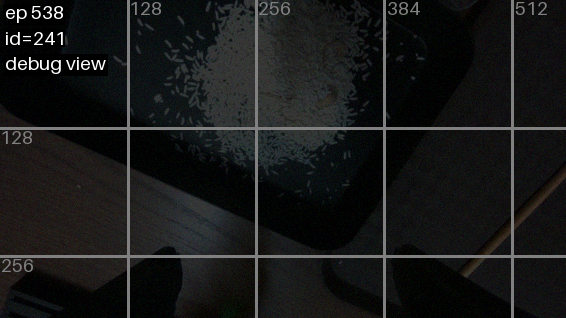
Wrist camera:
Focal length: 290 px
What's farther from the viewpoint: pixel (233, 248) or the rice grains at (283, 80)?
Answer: pixel (233, 248)
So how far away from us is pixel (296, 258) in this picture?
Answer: around 0.277 m
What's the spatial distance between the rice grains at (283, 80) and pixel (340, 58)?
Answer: around 0.046 m
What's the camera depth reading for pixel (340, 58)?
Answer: around 0.216 m
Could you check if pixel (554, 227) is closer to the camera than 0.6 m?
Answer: yes
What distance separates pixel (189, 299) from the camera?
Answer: around 0.291 m
